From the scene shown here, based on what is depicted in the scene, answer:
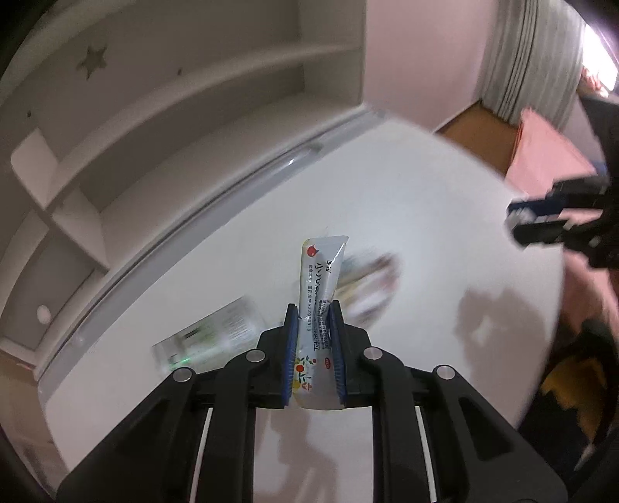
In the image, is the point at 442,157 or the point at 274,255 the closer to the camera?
the point at 274,255

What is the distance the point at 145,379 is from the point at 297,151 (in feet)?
1.051

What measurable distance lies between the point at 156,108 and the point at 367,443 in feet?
1.136

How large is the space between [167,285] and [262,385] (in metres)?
0.186

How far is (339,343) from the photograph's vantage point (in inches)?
3.43

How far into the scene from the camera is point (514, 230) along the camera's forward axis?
12.8 centimetres

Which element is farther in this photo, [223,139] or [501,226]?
[223,139]

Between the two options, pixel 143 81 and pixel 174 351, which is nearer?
pixel 174 351

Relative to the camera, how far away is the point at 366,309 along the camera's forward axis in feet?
0.556

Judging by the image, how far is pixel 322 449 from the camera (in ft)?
0.423

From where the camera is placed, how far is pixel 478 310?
17.6 cm

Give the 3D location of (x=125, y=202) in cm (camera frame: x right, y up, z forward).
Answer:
(-28.1, 7.5, 27.7)

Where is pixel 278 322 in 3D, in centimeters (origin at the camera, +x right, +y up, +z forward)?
(-2.5, -5.7, 18.4)

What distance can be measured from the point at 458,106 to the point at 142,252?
6.941ft

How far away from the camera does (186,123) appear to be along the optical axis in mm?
310

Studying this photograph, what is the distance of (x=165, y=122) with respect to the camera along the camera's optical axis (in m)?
0.282

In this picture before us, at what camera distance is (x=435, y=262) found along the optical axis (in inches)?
8.04

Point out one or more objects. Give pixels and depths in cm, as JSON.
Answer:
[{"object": "long white sachet", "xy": [318, 283], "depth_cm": 12.0}, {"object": "white bench", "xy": [406, 201], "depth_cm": 24.6}, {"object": "blurred crumpled wrapper", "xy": [367, 286], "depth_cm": 17.5}]
